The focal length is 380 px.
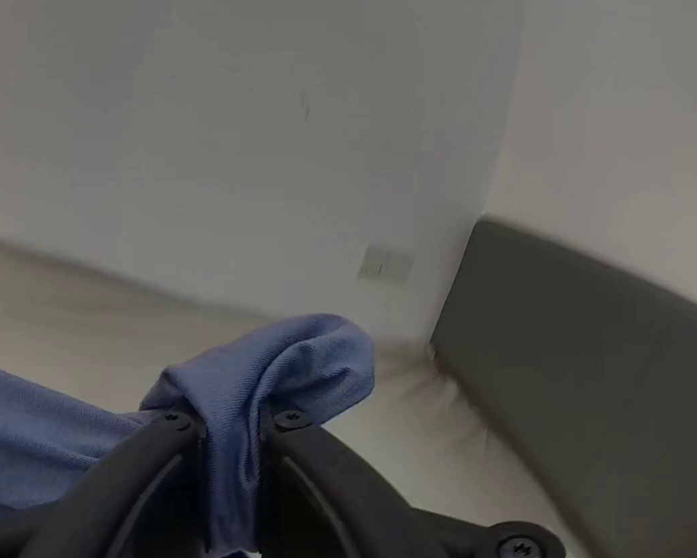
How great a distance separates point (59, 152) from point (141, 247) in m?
0.380

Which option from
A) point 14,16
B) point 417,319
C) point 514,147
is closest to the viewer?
point 14,16

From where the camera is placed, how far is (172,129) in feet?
2.967

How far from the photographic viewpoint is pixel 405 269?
126.4cm

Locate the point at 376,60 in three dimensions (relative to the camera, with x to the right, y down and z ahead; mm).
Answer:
(115, -629, 1014)

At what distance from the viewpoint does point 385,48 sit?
100.8 centimetres

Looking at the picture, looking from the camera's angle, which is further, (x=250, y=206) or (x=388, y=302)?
(x=388, y=302)

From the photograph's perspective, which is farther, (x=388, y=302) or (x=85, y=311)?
(x=388, y=302)

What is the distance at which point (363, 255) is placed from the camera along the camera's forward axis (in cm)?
120.1

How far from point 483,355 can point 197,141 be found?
101.4 cm

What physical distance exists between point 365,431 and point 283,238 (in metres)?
0.592

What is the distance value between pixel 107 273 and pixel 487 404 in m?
1.165

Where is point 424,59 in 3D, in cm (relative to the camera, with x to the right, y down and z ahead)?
(27.1, -65.6, 105.5)

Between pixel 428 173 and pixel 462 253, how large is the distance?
0.309 metres

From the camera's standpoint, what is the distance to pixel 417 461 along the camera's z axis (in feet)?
2.495

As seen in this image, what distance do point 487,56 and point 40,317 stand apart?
1.516 metres

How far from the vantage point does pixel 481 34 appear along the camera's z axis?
1.084 m

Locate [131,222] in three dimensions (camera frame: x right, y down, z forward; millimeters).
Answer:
(-612, -157, 953)

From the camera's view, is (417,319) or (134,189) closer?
(134,189)

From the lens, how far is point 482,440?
36.01 inches

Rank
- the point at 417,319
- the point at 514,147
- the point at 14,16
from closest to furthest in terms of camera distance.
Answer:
the point at 14,16 → the point at 514,147 → the point at 417,319

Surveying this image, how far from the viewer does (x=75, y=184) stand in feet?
2.825

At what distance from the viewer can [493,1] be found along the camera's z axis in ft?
3.475
